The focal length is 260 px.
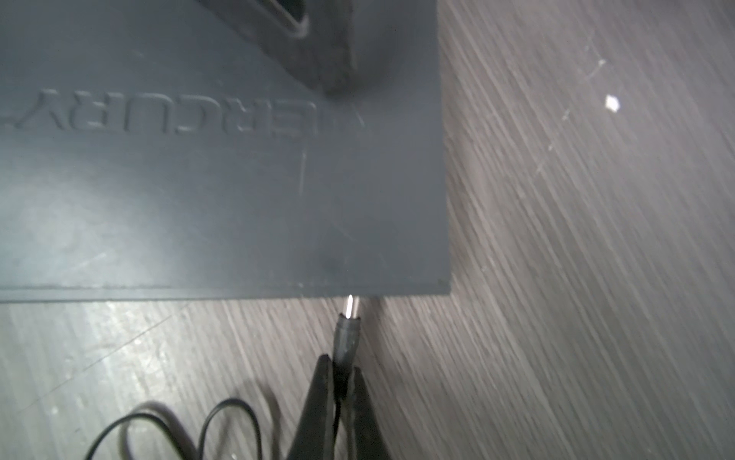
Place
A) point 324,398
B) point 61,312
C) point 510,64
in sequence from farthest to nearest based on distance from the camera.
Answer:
point 510,64 → point 61,312 → point 324,398

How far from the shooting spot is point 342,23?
0.219 ft

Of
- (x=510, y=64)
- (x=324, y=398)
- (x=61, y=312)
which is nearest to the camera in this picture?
(x=324, y=398)

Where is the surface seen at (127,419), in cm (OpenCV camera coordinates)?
(-7.9, 6.2, 9.1)

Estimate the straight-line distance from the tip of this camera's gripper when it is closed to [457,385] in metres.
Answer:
0.044

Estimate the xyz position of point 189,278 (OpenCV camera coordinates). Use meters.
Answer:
(-0.050, 0.013, 0.079)

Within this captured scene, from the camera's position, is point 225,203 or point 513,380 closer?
point 225,203

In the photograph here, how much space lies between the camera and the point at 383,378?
0.326 ft

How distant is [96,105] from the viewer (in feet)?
0.279

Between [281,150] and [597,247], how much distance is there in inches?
5.52

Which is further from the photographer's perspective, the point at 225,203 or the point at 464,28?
the point at 464,28

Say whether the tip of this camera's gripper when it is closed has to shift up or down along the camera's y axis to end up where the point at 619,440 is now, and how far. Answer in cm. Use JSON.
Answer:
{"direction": "down", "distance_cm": 2.9}

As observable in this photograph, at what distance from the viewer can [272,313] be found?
9.9cm

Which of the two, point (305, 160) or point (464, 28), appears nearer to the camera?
point (305, 160)

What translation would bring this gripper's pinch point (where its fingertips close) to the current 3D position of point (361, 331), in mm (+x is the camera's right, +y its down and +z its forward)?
(5, -14, 7)

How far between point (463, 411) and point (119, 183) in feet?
0.473

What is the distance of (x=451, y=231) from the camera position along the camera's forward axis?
109mm

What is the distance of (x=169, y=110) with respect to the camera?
0.087 m

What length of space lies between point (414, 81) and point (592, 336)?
0.406 feet

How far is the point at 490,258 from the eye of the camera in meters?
0.109

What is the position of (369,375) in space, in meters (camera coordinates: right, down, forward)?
(0.007, 0.052, 0.099)

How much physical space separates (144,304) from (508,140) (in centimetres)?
16.3

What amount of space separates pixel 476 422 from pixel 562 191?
0.100m

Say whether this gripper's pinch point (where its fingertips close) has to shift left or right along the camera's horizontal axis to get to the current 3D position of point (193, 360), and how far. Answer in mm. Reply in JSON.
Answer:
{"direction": "left", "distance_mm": 57}

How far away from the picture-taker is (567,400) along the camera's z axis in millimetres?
105

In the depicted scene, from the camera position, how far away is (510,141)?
0.117m

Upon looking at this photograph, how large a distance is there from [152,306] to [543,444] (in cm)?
16.0
